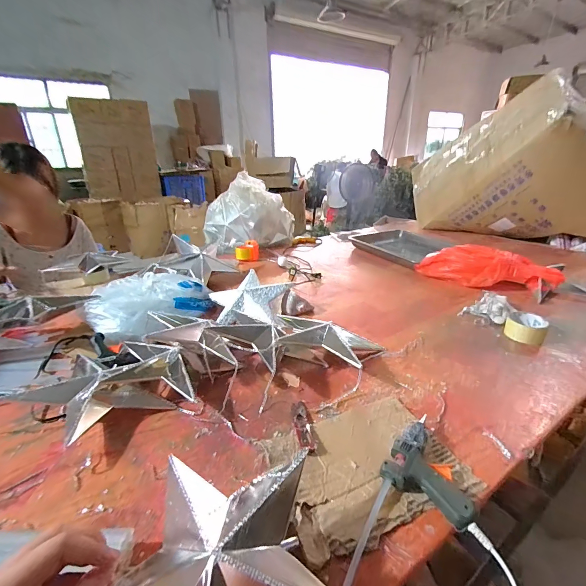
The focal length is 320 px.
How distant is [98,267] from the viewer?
1.184 metres

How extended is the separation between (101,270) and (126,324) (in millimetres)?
566

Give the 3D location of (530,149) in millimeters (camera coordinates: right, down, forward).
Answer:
(946, -571, 1264)

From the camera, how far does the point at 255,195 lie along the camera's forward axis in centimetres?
142.3

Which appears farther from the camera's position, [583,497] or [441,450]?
[583,497]

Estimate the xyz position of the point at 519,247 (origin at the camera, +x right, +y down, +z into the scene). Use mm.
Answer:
(1048, -211, 1465)

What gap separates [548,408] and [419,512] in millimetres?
330

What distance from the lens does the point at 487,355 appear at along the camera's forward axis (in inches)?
27.53

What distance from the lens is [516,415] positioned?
1.758ft

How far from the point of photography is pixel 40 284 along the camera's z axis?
3.824 feet

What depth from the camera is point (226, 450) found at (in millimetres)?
500

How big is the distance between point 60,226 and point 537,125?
2.031 meters

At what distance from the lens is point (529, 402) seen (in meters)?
0.559

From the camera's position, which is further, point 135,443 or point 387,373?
point 387,373

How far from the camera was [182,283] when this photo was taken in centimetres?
91.4

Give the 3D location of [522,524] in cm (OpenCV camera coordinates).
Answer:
(66.9, 67.3, 92.2)

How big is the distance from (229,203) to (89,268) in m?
0.638

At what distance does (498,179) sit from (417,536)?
58.77 inches

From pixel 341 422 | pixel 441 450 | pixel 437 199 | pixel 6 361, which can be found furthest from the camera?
pixel 437 199

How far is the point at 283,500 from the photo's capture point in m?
0.332

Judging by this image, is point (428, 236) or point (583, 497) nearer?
point (583, 497)

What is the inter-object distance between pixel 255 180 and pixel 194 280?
88.0 centimetres

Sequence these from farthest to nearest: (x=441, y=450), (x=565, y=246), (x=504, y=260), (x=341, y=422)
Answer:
(x=565, y=246) > (x=504, y=260) > (x=341, y=422) > (x=441, y=450)
